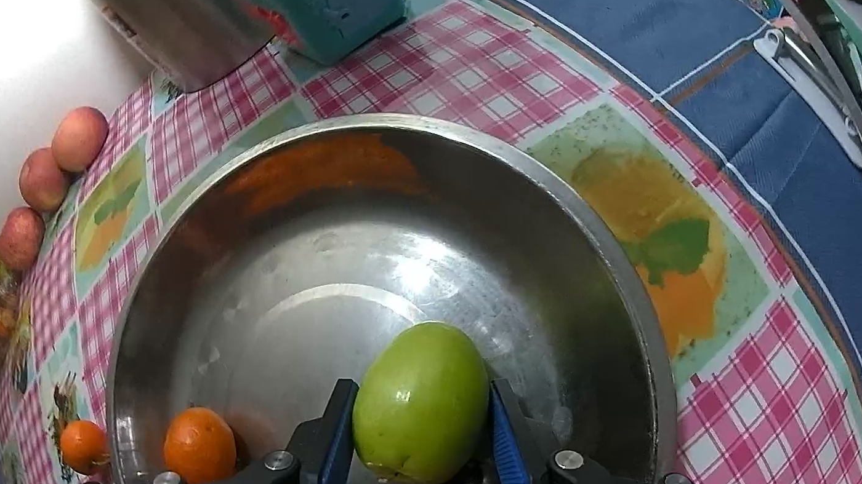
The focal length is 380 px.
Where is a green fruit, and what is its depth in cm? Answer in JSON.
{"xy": [419, 409], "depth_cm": 9.9}
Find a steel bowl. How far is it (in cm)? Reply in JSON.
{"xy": [344, 232], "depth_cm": 16.0}
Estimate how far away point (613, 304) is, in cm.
10.0
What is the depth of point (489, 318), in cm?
13.6
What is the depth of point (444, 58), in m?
0.179
